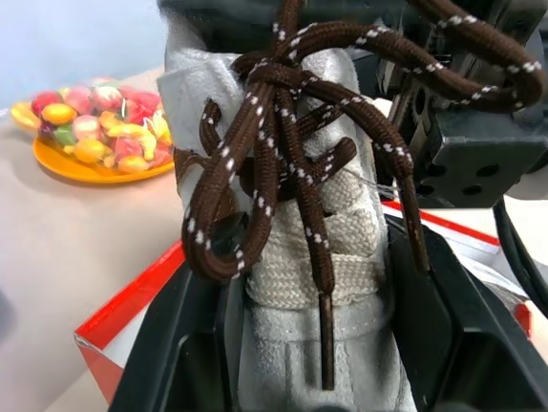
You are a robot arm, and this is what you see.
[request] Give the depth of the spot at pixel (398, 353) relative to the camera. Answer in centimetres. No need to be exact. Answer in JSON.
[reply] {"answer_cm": 8}
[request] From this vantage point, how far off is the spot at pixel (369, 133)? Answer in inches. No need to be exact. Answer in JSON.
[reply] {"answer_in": 3}
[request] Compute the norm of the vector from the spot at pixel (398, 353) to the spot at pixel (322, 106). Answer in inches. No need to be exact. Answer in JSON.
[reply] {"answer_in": 2}
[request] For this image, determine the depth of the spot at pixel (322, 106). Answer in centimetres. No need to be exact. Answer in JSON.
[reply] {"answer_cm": 7}
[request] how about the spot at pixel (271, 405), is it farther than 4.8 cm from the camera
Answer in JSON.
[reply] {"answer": true}
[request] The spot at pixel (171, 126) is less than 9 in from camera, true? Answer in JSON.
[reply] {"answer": true}
